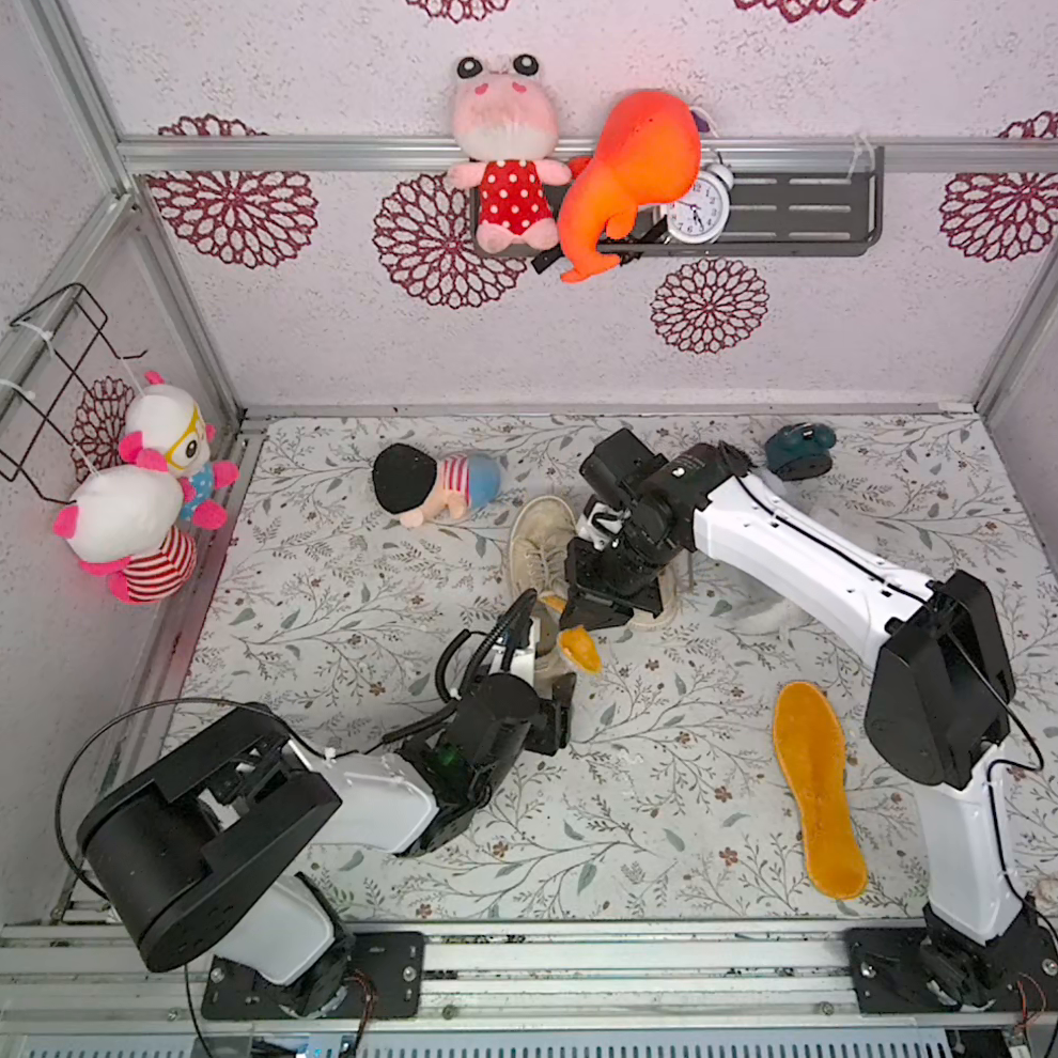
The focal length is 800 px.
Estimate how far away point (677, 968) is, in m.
0.77
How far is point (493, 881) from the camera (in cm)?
81.2
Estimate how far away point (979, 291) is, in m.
1.13
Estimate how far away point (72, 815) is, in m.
0.45
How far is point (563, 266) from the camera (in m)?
0.90
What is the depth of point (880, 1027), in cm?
73.3
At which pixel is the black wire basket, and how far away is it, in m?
(28, 417), 0.771 m
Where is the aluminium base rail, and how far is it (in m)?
(997, 973), 0.642 m
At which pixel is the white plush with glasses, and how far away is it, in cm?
(164, 428), 95.4 cm
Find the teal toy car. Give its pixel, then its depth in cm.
(793, 451), 110.4 cm
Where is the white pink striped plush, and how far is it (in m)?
(123, 526), 0.865 m
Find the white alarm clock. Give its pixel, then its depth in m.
(696, 220), 0.919 m
